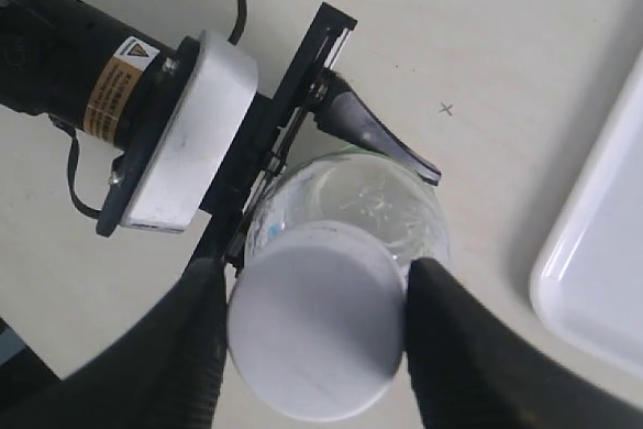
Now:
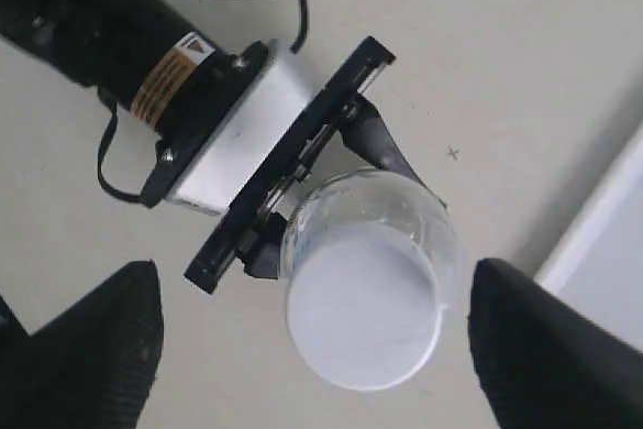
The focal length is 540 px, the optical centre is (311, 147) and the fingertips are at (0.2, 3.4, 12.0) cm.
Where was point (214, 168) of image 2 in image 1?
[166, 184]
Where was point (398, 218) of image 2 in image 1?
[363, 207]
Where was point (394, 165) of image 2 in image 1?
[375, 139]
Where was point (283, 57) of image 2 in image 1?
[215, 50]
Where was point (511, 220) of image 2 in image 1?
[519, 170]
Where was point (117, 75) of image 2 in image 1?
[62, 97]
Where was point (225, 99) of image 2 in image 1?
[164, 107]
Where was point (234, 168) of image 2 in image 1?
[188, 180]
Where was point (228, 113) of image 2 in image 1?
[168, 123]
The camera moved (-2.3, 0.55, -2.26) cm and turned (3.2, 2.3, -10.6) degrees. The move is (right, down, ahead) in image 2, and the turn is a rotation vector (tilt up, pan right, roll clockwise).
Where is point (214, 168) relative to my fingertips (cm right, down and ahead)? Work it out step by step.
Same point in image 1: (166, 184)
Lens distortion: small
With the camera's turn undone = (166, 184) rotated by (-3.2, -2.3, 10.6) degrees = (135, 185)
Shift in x = 135 - 214 = -79 px
Pixels from centre = 135 - 311 = -176 px
Depth = (focal length * move right - pixels from centre * move ahead) / shift = (540 * (-2.3) - (-176) * (-2.26)) / (-79) = (-1242 - 397.76) / (-79) = -1639.76 / (-79) = 20.8 cm
Right of the camera = (x - centre x) * depth / focal length = (214 - 311) * 20.8 / 540 = -3.7 cm
Down from the camera = (y - centre y) * depth / focal length = (168 - 147) * 20.8 / 540 = 0.8 cm
From the fingertips = (right, down, depth) - fingertips = (-3.7, 0.8, 20.8) - (0.2, 3.4, 12.0) = (-3.9, -2.6, 8.8) cm
Between the fingers? no
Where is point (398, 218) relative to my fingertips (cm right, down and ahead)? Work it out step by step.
Same point in image 1: (363, 207)
Lens distortion: small
With the camera's turn undone = (363, 207) rotated by (-3.2, -2.3, 10.6) degrees = (327, 244)
Shift in x = 327 - 398 = -71 px
Pixels from centre = 327 - 311 = 16 px
Depth = (focal length * move right - pixels from centre * move ahead) / shift = (540 * (-2.3) - 16 * (-2.26)) / (-71) = (-1242 - (-36.16)) / (-71) = -1205.84 / (-71) = 17.0 cm
Right of the camera = (x - centre x) * depth / focal length = (398 - 311) * 17.0 / 540 = 2.7 cm
Down from the camera = (y - centre y) * depth / focal length = (218 - 147) * 17.0 / 540 = 2.2 cm
From the fingertips = (right, down, depth) - fingertips = (2.7, 2.2, 17.0) - (0.2, 3.4, 12.0) = (2.5, -1.2, 5.0) cm
Between the fingers? no
